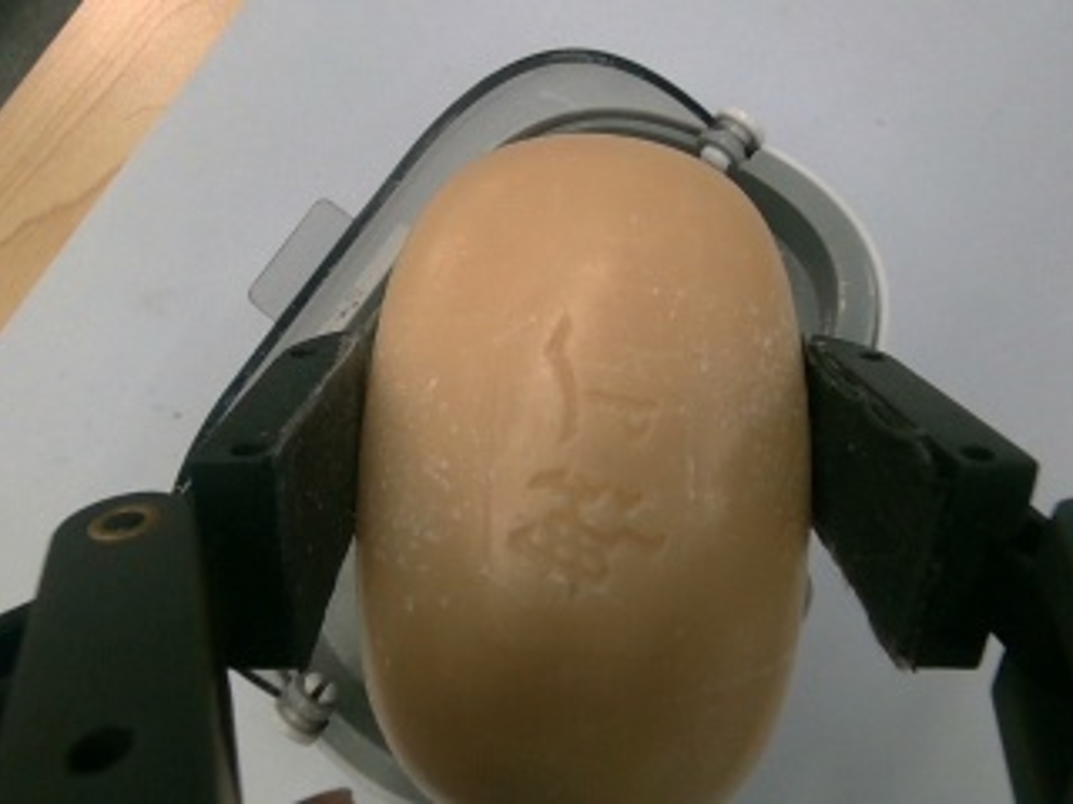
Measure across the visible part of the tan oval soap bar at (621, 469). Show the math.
Real span ≈ 5.7 cm
Opposite edges: (360, 469), (806, 469)
Span in the image = 806 - 360 = 446 px
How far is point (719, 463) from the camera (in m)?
0.09
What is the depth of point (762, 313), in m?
0.09
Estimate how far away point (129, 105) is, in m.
0.21
